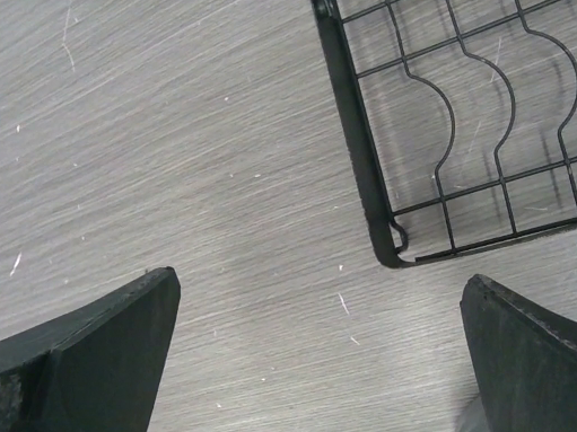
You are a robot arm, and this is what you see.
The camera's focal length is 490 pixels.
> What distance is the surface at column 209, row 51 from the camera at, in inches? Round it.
I'd estimate 15 in.
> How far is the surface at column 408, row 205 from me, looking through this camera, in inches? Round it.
About 12 in from the camera.
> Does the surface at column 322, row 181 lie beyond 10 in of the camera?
yes
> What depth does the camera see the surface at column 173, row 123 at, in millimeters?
Roughly 390 mm from the viewpoint.
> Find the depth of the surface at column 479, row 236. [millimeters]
Around 296 mm.
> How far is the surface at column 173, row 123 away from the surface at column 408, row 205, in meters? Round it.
Just about 0.19 m.
